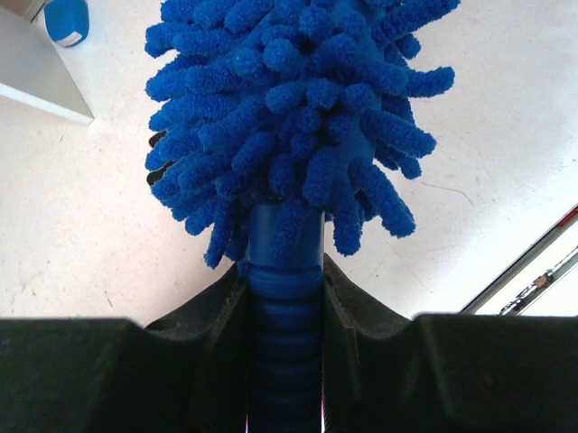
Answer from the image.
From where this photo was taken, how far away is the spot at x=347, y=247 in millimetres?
101
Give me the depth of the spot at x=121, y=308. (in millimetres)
340
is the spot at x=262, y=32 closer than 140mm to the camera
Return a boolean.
true
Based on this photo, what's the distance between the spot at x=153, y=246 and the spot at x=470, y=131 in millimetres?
282
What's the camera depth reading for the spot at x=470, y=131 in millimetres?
246
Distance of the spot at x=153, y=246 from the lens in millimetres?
333
